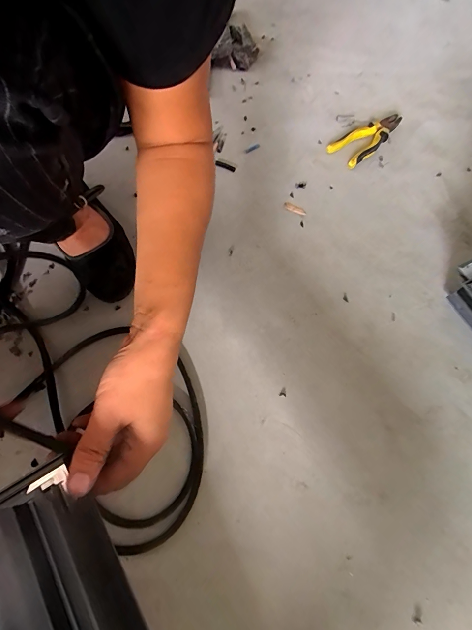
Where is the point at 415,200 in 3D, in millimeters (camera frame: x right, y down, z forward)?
(342, -219, 604)

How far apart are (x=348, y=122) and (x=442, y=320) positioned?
18.12 inches

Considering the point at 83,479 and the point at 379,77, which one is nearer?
the point at 83,479

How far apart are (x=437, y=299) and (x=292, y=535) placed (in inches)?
16.00

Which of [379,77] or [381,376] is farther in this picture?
[379,77]

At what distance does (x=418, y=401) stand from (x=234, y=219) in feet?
1.31

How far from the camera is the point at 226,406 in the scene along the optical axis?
0.43 metres

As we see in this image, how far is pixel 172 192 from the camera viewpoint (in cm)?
29.2

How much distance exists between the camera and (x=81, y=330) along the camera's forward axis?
46.6 cm

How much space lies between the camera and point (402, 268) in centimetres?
53.5

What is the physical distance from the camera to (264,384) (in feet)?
1.45

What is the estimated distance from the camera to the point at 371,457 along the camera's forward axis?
412 mm

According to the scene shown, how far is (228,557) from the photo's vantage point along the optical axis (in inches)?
14.12

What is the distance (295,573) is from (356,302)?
0.37m

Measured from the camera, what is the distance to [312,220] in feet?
1.87

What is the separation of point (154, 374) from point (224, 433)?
21.8 cm

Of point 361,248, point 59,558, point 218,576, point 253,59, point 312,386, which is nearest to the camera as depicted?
point 59,558

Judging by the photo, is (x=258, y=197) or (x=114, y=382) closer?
(x=114, y=382)

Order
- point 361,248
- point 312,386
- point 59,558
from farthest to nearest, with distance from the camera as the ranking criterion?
point 361,248 > point 312,386 > point 59,558

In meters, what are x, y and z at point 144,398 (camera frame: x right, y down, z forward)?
(-0.066, 0.060, 0.229)

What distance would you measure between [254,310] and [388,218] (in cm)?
31.4

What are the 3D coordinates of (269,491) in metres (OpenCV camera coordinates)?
(0.041, 0.216, 0.389)

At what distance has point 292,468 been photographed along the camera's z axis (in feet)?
1.31
